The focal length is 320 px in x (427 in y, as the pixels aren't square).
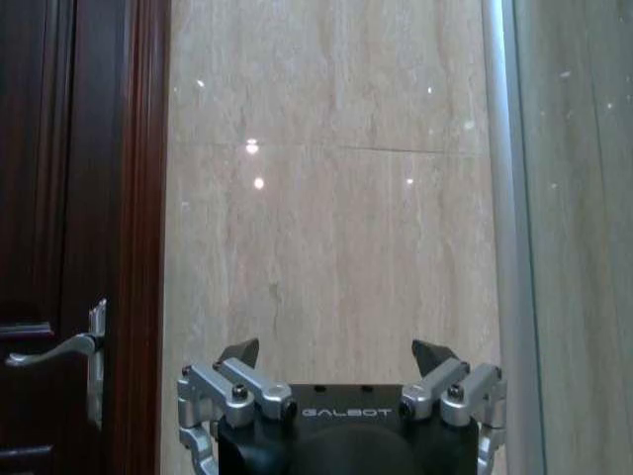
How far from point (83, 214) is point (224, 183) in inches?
9.93

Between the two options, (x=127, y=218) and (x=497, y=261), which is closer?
(x=127, y=218)

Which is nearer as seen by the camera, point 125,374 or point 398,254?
point 125,374

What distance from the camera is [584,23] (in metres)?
0.526

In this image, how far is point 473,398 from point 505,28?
0.541 metres

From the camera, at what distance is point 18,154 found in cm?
50.7

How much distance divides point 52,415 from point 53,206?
9.49 inches

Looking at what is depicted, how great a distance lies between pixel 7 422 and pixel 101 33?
1.568 feet

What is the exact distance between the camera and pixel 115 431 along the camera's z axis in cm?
39.0

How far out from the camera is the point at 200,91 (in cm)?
46.3

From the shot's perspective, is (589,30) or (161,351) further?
(589,30)

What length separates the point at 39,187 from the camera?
1.661ft

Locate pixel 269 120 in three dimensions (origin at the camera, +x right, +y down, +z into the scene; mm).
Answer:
(-74, -135, 472)

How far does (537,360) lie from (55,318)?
723 millimetres

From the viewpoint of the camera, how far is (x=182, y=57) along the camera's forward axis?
1.520 ft

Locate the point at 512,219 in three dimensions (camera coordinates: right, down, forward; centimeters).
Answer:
(29.3, -2.6, 48.4)

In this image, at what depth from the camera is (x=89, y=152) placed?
52.1 centimetres

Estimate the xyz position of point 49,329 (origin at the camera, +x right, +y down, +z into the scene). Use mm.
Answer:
(-417, 101, 491)

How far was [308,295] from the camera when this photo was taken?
0.455 m

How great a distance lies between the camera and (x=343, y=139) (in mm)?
485

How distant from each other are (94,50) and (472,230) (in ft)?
2.162
